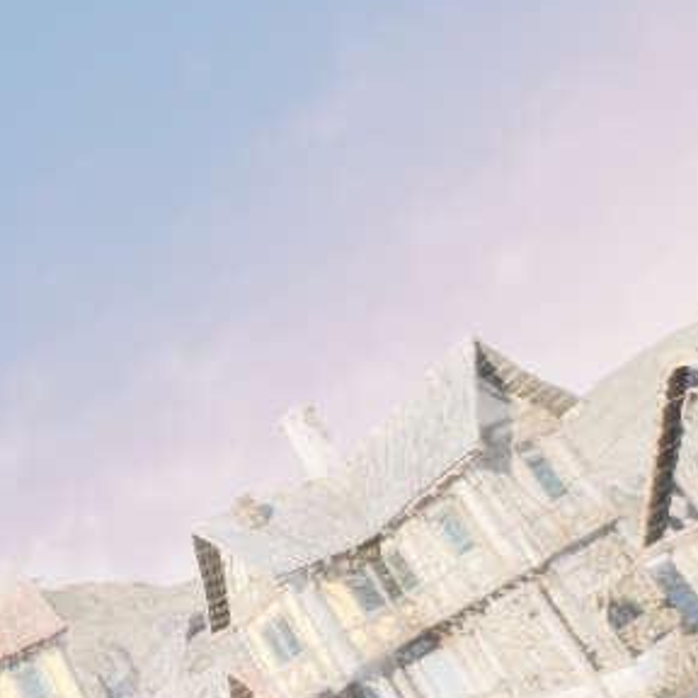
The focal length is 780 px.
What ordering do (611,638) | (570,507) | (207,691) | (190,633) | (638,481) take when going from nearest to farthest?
(611,638) → (570,507) → (638,481) → (207,691) → (190,633)

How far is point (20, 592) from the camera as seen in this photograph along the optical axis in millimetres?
25649

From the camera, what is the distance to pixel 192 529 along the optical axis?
876 inches

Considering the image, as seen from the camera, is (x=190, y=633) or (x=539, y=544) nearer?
(x=539, y=544)

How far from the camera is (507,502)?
1984cm

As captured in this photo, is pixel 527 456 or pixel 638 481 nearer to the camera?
pixel 527 456

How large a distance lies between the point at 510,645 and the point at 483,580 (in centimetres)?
213

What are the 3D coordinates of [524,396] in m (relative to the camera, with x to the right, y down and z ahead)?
(4.71, 1.61, 23.00)

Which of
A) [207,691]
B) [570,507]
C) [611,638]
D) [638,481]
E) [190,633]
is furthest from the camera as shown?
[190,633]

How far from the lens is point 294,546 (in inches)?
847

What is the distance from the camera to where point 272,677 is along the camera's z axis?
22.2m

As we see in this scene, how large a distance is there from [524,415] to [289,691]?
10.4m

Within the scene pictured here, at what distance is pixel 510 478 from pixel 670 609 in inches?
212

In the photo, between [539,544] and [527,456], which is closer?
[539,544]

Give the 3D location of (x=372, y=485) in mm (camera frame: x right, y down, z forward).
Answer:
(632, 4326, 23683)

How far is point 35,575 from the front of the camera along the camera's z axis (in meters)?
26.5

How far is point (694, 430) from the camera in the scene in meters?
16.7

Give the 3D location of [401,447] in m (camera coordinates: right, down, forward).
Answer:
(1.41, 3.04, 22.95)

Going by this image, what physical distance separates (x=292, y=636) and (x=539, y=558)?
7.14 metres

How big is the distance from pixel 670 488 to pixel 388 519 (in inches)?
286

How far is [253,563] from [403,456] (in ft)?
17.5

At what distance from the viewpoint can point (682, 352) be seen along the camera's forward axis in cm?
1626

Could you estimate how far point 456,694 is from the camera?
70.9 feet
